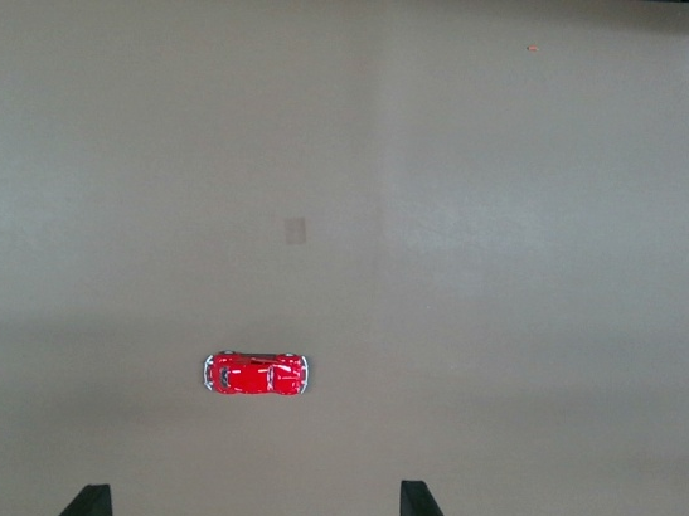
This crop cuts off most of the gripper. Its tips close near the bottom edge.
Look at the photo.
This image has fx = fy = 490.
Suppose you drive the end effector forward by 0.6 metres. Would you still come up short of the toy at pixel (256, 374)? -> No.
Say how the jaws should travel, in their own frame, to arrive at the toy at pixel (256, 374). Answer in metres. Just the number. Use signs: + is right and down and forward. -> (-0.027, 0.043, 0.367)
